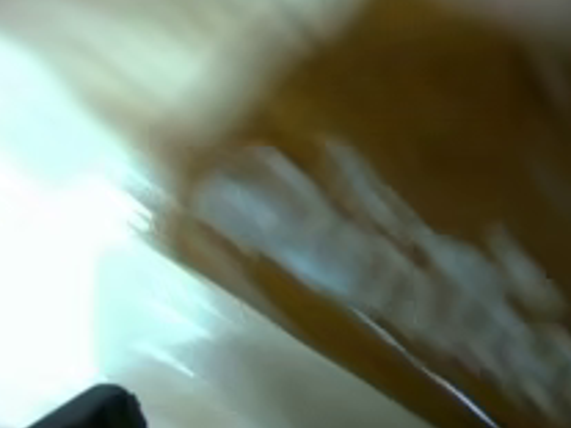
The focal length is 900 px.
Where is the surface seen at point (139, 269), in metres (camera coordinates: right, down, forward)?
(-0.025, 0.009, 0.174)

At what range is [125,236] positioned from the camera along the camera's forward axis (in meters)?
0.174

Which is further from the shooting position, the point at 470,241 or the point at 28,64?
the point at 28,64

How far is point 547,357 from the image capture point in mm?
143

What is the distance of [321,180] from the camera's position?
158 mm

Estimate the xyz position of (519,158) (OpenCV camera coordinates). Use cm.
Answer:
(3.8, -0.9, 14.3)

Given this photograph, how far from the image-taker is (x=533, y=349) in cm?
14.3

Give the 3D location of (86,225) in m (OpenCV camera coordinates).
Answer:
(-0.035, 0.001, 0.178)

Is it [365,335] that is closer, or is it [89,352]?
[365,335]

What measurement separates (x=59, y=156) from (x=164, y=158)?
2.2cm

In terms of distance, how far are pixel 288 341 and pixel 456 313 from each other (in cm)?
3.0

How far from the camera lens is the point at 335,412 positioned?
158mm

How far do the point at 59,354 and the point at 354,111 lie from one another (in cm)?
7.2

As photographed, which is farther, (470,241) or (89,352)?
(89,352)

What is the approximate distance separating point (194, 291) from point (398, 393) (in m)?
0.041

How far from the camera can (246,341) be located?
0.165 m

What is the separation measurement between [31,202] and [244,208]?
0.043m

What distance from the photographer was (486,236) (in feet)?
0.479

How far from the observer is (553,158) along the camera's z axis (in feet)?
0.462

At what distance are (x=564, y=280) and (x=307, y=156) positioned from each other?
0.049 m

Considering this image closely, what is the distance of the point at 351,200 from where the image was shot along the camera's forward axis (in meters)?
0.156
